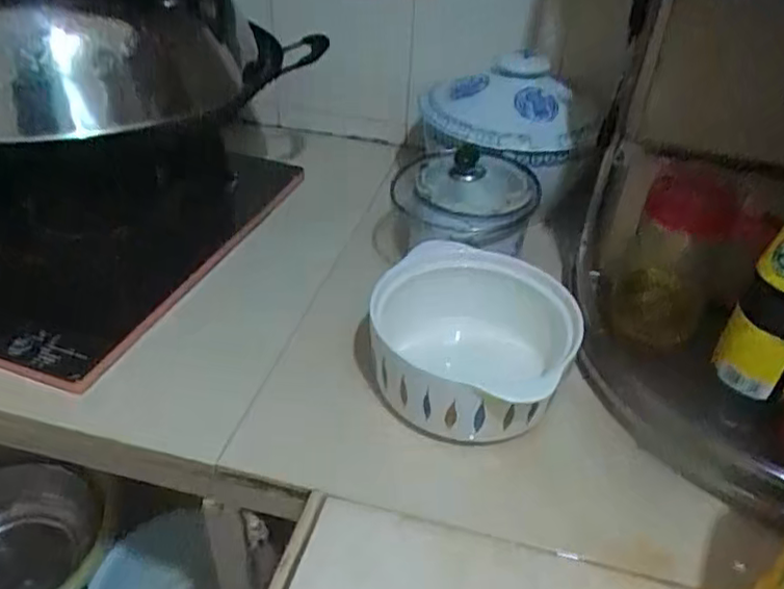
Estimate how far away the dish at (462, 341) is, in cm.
56.4
